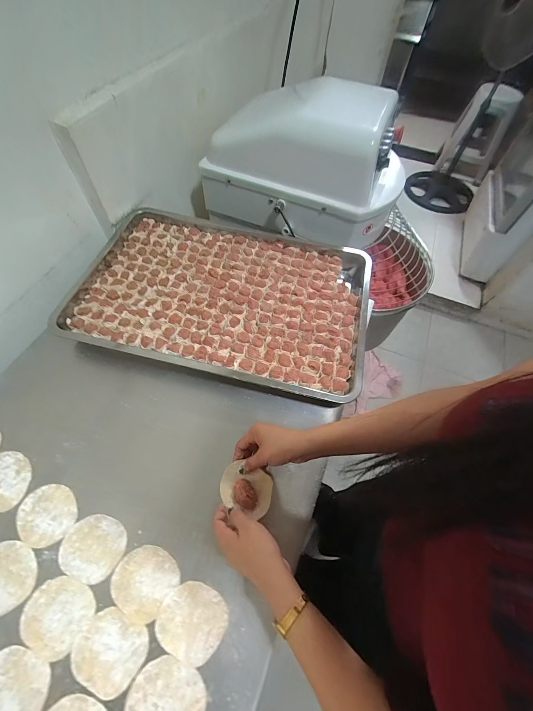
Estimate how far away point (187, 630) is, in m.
0.375
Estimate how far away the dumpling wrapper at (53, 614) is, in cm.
37.4
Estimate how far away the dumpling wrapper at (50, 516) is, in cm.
42.7
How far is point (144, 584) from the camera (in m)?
0.391
